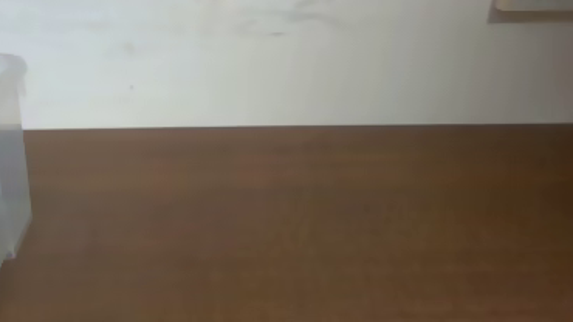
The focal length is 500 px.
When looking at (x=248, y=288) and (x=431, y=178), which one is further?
(x=431, y=178)

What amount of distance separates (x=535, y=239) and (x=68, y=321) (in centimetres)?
37.8

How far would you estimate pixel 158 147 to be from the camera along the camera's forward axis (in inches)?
22.06

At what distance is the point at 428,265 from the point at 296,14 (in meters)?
0.317

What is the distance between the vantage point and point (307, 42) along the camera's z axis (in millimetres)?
592

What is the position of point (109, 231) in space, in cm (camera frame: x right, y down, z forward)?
(-15.1, 6.0, 41.2)

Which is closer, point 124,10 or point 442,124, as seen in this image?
point 124,10

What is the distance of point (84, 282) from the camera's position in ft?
1.161

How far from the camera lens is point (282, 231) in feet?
1.411

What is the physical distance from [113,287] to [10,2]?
363 mm

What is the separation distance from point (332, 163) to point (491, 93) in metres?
0.243

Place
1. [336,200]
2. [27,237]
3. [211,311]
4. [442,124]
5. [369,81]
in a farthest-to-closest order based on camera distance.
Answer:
1. [442,124]
2. [369,81]
3. [336,200]
4. [27,237]
5. [211,311]

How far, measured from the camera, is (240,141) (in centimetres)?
58.9

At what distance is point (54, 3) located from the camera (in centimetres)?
53.3

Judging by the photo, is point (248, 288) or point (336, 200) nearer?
point (248, 288)

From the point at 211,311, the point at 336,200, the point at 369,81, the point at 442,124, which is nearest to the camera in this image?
the point at 211,311

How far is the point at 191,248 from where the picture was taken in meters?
0.400

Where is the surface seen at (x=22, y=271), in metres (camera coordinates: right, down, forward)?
(-0.200, 0.084, 0.357)

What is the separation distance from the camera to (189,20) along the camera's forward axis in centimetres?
56.2

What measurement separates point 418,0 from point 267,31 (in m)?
0.173

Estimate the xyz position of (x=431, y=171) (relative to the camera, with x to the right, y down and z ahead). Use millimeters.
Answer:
(151, 11, 550)

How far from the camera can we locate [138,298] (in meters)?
0.343

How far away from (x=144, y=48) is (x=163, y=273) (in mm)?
300
